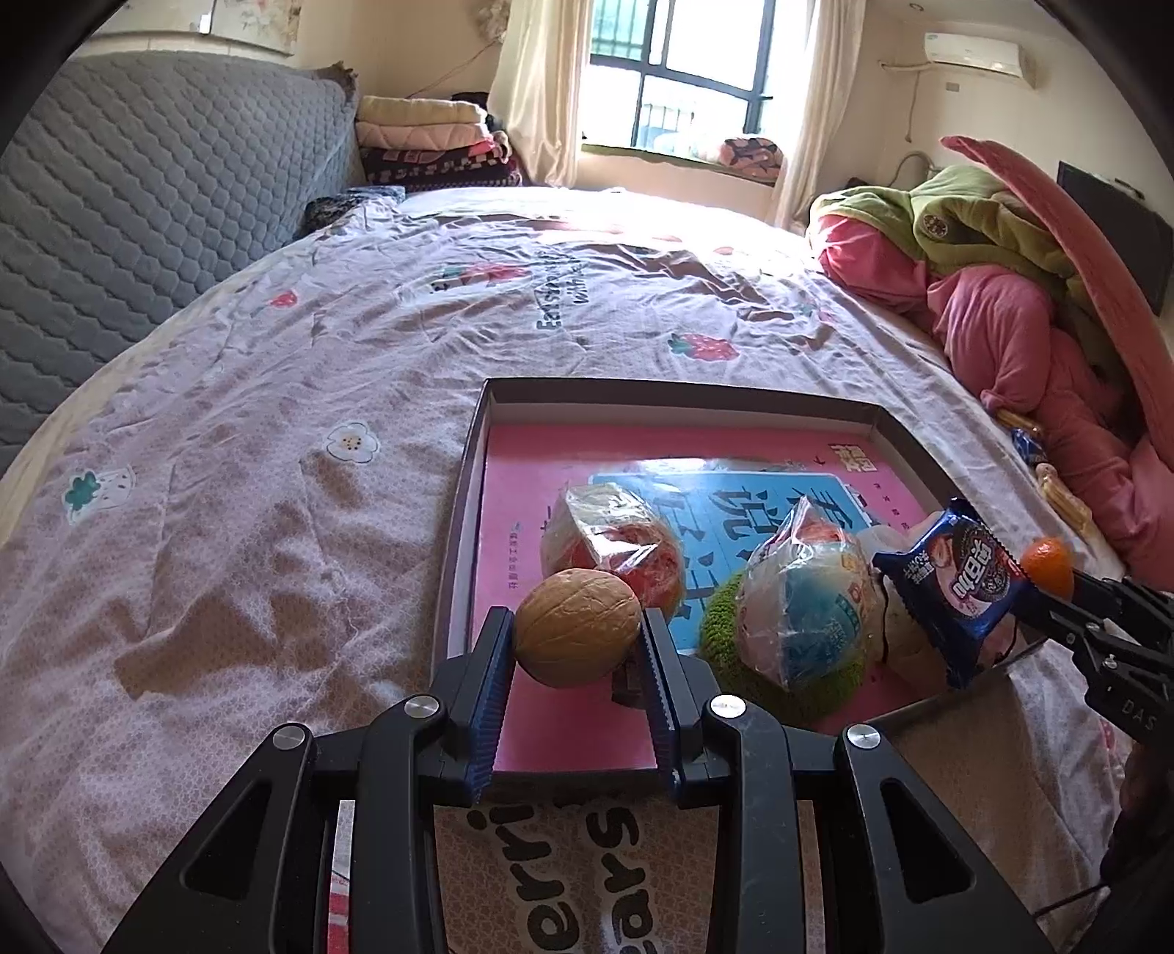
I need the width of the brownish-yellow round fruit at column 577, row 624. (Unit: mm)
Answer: The real-world width of the brownish-yellow round fruit at column 577, row 624 is close to 33 millimetres.
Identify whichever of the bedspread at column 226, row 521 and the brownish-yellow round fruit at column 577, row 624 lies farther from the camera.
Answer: Looking at the bedspread at column 226, row 521 and the brownish-yellow round fruit at column 577, row 624, the one further back is the bedspread.
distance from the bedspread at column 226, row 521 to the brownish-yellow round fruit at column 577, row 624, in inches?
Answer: As the crow flies, the bedspread at column 226, row 521 to the brownish-yellow round fruit at column 577, row 624 is 8.0 inches.
